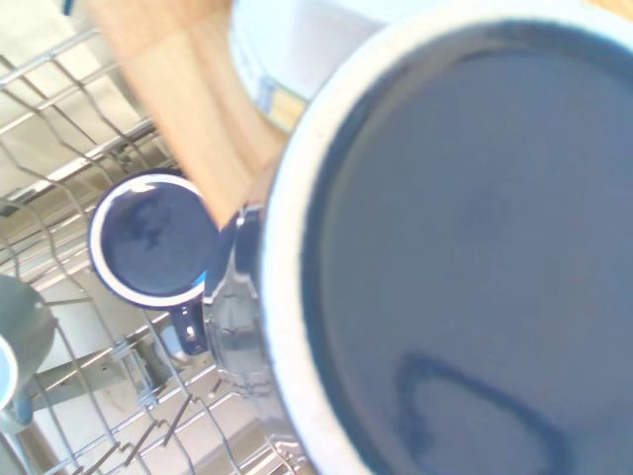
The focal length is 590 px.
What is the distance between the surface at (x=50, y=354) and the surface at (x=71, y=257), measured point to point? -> roughly 83 millimeters
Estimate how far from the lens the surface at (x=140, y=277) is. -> Approximately 403 millimeters.
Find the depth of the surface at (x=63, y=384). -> The camera is 486 millimeters from the surface at (x=63, y=384).
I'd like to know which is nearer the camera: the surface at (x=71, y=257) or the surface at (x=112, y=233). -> The surface at (x=112, y=233) is in front.
